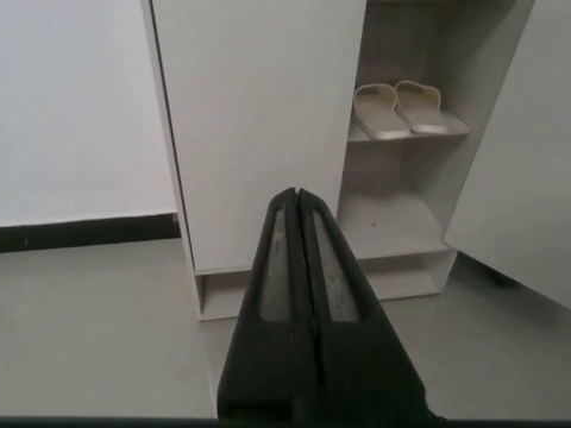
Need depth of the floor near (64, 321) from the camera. 78.7 centimetres
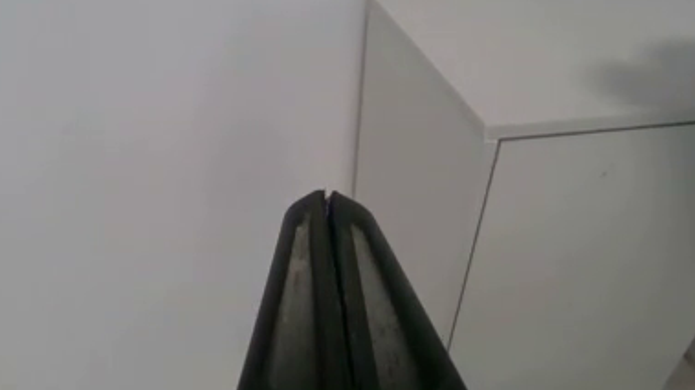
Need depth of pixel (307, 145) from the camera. 69.4 centimetres
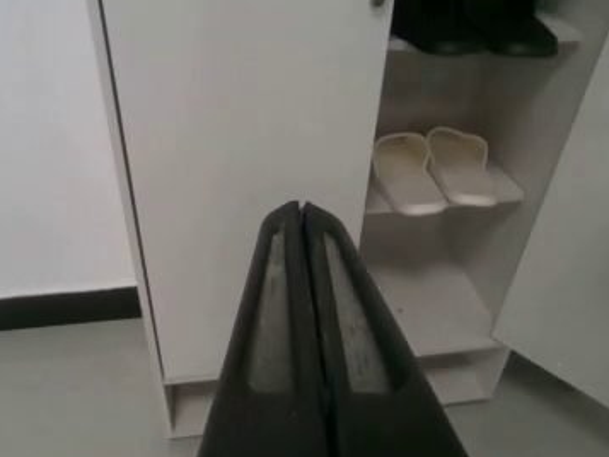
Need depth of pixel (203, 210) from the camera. 58.0 centimetres
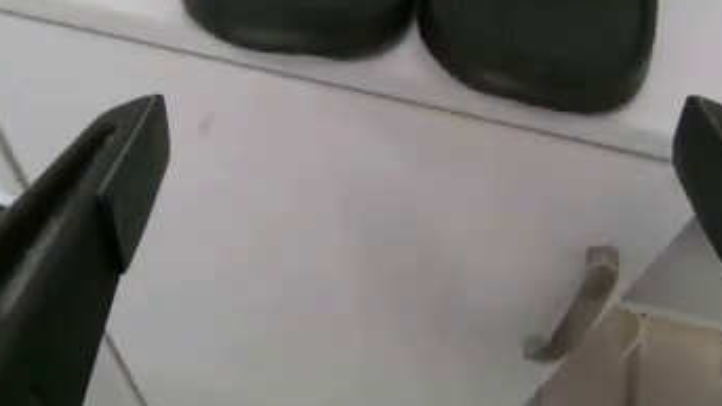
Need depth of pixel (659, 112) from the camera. 23.8 centimetres
